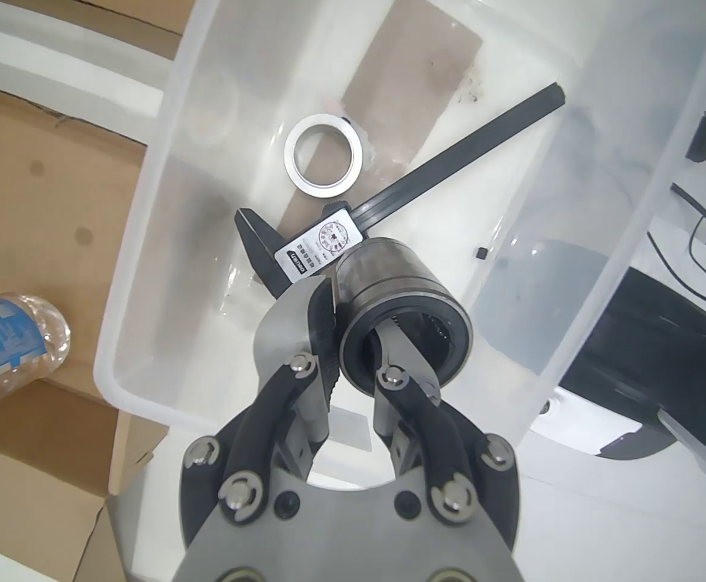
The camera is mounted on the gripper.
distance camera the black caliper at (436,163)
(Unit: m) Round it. Roughly 0.19 meters from the viewpoint.
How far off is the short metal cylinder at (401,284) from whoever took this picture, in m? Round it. That's 0.12 meters.
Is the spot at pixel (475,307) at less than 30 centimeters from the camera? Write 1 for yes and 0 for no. 1
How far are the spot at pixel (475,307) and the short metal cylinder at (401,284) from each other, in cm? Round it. ~13 centimeters
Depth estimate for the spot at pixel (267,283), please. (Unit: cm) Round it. It's about 19 centimeters away.
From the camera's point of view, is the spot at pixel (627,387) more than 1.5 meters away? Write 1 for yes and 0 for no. 0
